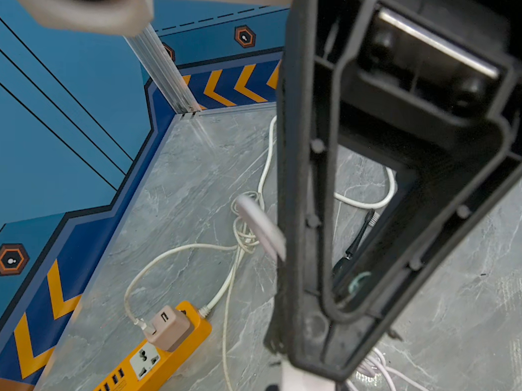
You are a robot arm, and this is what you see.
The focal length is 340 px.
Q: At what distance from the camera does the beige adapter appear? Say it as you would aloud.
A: sixteen inches
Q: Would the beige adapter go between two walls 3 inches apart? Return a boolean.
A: true
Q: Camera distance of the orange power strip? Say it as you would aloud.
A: seventeen inches
